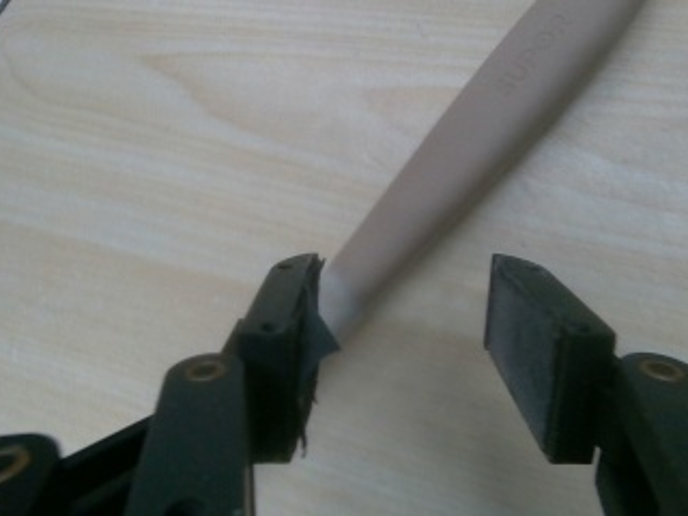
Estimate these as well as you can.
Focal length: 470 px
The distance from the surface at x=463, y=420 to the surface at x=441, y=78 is 0.104m.
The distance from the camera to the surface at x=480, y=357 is 0.138m.
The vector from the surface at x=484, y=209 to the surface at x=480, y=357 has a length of 0.044m.
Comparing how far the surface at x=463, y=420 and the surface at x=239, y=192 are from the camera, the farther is the surface at x=239, y=192.
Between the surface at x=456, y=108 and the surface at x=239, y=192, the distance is 0.078m.
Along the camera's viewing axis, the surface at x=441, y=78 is 0.142m out.
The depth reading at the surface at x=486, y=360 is 0.137m.
